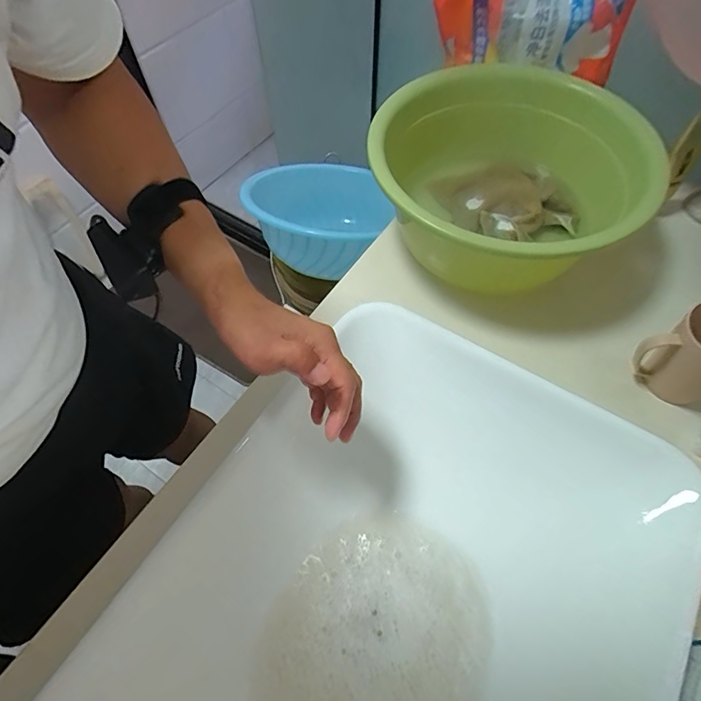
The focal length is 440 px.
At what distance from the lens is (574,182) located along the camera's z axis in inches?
25.63

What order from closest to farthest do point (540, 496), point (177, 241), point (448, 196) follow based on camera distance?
point (177, 241) < point (540, 496) < point (448, 196)

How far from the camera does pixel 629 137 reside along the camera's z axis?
541mm

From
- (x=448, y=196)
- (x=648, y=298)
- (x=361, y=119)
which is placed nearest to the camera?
(x=648, y=298)

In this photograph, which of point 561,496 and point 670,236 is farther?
point 670,236

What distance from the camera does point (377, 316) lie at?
52.1 cm

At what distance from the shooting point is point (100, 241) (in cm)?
36.8

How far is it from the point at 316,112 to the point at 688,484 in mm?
955

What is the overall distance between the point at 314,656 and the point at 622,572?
30.9cm

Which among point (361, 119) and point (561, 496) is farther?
point (361, 119)

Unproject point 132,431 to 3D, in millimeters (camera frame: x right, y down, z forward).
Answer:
(-354, 131, 718)

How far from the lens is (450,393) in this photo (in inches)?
19.74

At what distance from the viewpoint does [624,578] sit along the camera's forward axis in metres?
0.428

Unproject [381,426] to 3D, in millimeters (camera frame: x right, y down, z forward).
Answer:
(37, 90, 525)

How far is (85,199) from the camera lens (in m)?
0.659

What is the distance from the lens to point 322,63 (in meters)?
0.907

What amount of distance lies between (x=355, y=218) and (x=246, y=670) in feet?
2.814

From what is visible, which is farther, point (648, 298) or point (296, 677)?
point (648, 298)

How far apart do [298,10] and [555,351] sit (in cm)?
82.2

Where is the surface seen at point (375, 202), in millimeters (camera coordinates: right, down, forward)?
(57, -333, 992)

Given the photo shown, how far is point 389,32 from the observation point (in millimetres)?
732

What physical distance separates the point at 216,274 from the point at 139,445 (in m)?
0.496

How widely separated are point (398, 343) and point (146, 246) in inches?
11.10
